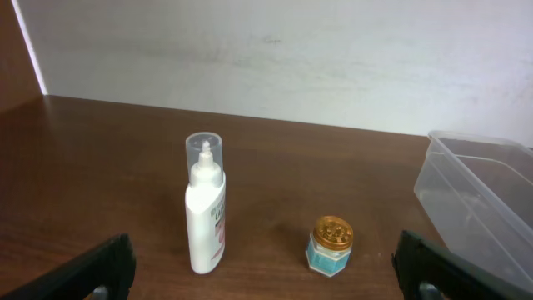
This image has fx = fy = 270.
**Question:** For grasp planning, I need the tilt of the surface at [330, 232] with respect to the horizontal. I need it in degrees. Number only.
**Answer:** 9

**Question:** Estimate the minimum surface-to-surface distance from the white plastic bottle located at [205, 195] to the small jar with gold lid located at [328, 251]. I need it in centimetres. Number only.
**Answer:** 8.4

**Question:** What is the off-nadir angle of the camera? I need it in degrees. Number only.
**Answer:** 61

